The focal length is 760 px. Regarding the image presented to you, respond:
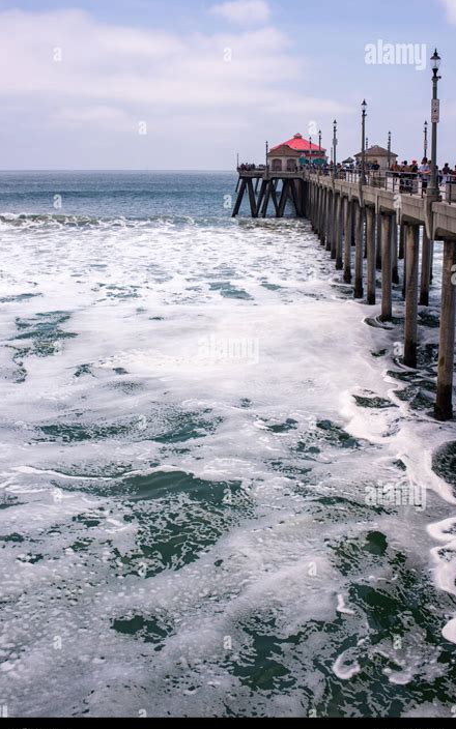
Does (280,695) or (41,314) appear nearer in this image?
(280,695)

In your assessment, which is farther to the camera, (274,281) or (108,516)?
(274,281)

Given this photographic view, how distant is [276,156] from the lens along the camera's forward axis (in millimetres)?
74107

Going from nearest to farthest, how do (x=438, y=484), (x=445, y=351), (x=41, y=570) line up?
(x=41, y=570), (x=438, y=484), (x=445, y=351)

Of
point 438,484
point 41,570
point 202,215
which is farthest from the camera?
point 202,215

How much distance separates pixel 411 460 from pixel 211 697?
21.1 ft

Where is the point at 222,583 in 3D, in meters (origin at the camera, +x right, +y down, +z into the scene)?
(-0.07, 2.65, 9.21)

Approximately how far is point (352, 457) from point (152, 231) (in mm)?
46692

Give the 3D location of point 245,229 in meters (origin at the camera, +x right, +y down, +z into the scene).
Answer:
(1.29, -10.24, 57.93)

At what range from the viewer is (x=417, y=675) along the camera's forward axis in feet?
25.0

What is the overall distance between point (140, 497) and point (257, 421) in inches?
146

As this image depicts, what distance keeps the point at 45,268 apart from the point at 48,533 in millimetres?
26708

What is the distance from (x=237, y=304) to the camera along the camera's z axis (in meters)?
26.2

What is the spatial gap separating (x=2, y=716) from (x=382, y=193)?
17152mm

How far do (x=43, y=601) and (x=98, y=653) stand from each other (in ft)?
4.12

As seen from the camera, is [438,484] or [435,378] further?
[435,378]

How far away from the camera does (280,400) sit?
626 inches

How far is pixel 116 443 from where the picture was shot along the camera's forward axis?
13.5m

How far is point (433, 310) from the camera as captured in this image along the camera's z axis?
24465 millimetres

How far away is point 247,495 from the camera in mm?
11520

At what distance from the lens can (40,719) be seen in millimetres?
7144

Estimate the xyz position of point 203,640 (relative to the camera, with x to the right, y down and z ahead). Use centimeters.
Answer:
(-26, 298, 819)

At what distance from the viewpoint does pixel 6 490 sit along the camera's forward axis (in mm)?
11762
